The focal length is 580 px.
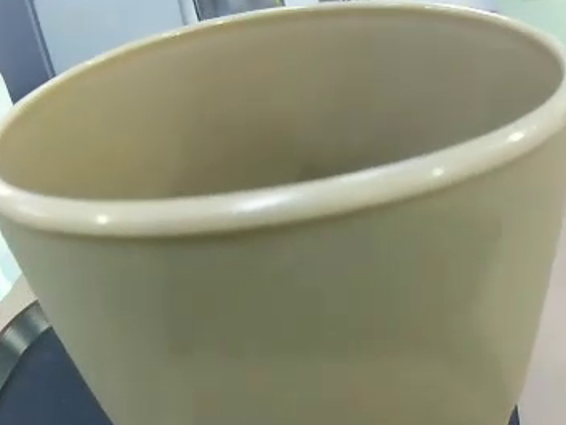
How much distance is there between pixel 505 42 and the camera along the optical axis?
85 mm

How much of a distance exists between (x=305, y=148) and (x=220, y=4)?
3.883 meters

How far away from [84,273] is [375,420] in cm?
3.6

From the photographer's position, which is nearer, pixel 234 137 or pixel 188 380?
pixel 188 380

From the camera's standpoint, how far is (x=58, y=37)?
3854 millimetres

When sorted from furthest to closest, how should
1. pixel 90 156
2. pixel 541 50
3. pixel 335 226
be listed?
pixel 90 156 → pixel 541 50 → pixel 335 226

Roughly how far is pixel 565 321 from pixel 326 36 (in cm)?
19.4

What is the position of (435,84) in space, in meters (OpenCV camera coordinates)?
(0.027, -0.024, 0.102)

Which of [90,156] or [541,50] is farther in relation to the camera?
[90,156]

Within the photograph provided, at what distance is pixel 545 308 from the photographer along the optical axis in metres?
0.248

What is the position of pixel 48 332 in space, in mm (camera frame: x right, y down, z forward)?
(-132, 64, 304)

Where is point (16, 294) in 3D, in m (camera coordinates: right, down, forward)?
(-0.180, 0.051, 0.362)

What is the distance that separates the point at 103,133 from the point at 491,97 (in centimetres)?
6.6

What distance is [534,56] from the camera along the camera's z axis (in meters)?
0.078

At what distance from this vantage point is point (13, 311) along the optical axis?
339mm

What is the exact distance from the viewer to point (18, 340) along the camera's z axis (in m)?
0.298

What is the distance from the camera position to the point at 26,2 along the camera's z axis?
12.472 ft

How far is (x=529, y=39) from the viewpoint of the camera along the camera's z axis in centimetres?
7.9

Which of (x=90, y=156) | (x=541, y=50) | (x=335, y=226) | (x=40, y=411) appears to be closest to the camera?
(x=335, y=226)

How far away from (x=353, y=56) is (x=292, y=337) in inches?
2.78

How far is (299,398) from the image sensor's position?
0.059m

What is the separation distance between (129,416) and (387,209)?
0.045 metres
